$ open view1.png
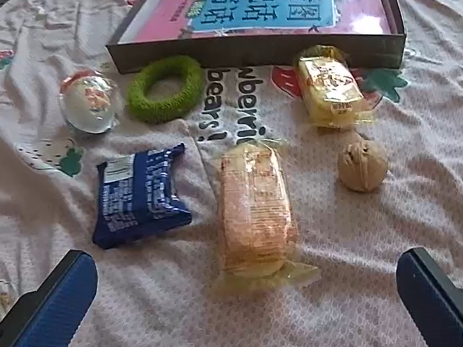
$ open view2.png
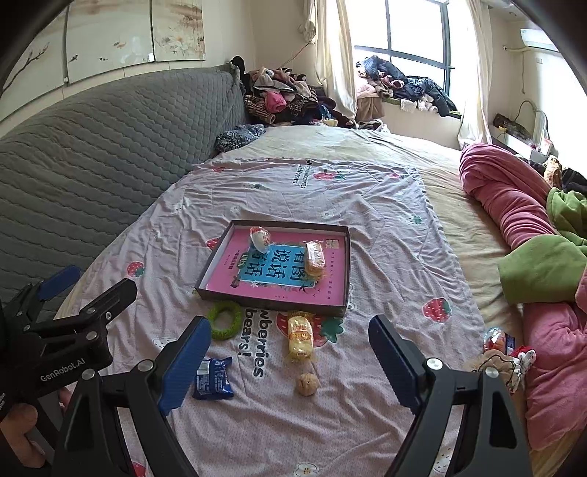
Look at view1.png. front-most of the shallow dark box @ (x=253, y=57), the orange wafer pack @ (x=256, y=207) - the orange wafer pack
